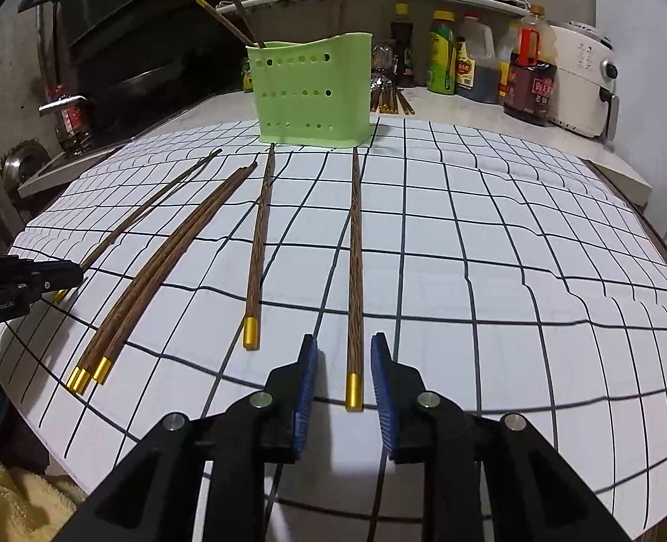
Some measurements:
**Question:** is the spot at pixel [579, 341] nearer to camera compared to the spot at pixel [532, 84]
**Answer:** Yes

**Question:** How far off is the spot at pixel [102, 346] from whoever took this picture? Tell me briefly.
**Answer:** About 130 millimetres.

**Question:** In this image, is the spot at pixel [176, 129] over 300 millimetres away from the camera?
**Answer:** Yes

